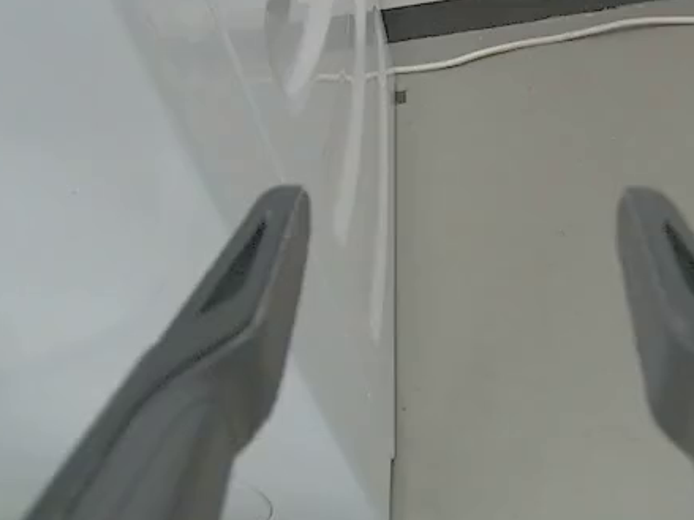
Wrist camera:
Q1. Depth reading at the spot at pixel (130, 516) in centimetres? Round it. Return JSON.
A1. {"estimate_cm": 7}

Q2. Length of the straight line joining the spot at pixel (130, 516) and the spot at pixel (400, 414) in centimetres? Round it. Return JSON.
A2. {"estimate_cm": 50}

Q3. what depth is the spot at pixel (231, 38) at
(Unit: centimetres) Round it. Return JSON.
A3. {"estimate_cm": 29}

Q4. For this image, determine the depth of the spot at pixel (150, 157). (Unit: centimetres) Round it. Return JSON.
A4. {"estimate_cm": 25}

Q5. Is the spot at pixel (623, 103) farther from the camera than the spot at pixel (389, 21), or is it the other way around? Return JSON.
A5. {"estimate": "spot at pixel (389, 21)"}

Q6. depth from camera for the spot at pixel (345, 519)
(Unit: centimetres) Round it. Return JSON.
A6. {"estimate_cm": 47}

